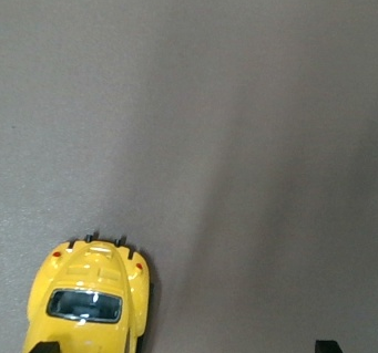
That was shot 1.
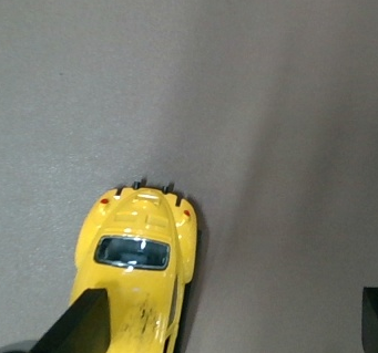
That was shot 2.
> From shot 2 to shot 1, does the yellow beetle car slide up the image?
no
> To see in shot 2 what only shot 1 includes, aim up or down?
up
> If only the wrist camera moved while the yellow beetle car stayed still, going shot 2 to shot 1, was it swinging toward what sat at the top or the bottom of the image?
the top
